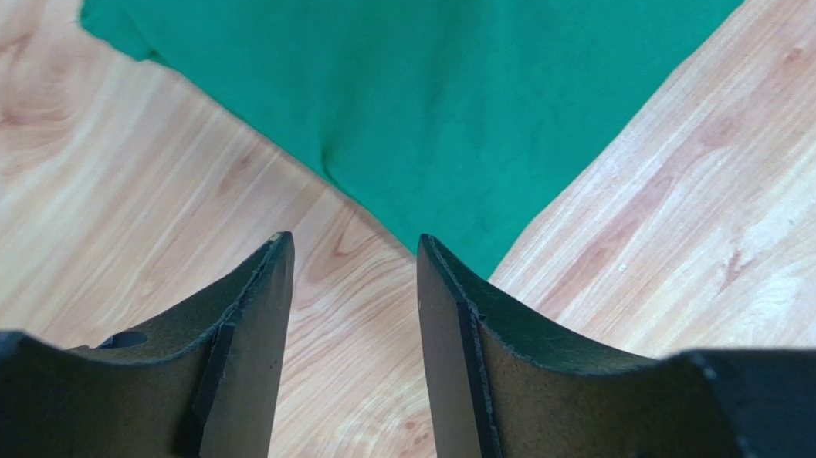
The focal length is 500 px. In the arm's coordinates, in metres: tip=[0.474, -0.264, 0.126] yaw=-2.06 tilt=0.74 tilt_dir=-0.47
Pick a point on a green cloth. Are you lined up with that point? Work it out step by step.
Green cloth: pixel (441, 40)
Spot straight below the gripper: (359, 205)
Error right in the image ≈ 0.033 m
Error up in the image ≈ 0.072 m
Image right, in the arm's axes = (cos(yaw), sin(yaw)) = (cos(-2.06), sin(-2.06)) = (-0.470, -0.883)
Image up, in the arm's axes = (-sin(yaw), cos(yaw)) = (0.883, -0.470)
Move = error right × image right + error up × image up = 0.033 × (-0.470, -0.883) + 0.072 × (0.883, -0.470) = (0.048, -0.063) m
Goal = tip + move = (0.474, -0.264) + (0.048, -0.063) = (0.522, -0.327) m
Distance to move = √(0.048² + (-0.063)²) = 0.079 m
Lined up (within 0.02 m)? 0.079 ≥ 0.02, so no
